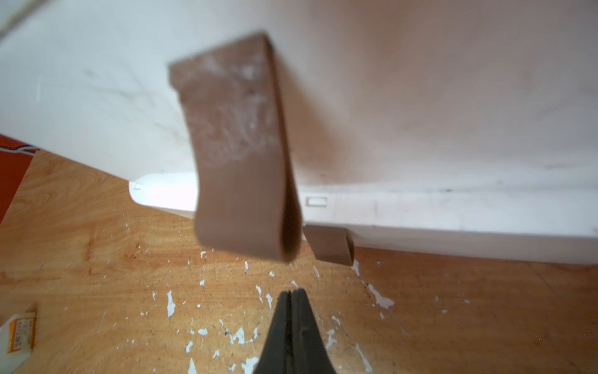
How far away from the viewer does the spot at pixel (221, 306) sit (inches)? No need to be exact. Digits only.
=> 7
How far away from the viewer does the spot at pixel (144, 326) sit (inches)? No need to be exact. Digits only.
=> 8
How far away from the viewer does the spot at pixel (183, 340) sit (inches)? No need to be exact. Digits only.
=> 7
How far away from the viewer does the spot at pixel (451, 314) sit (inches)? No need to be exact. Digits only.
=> 5
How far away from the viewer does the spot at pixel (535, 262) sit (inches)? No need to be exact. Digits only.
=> 4
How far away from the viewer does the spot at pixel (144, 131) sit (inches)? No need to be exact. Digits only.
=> 3
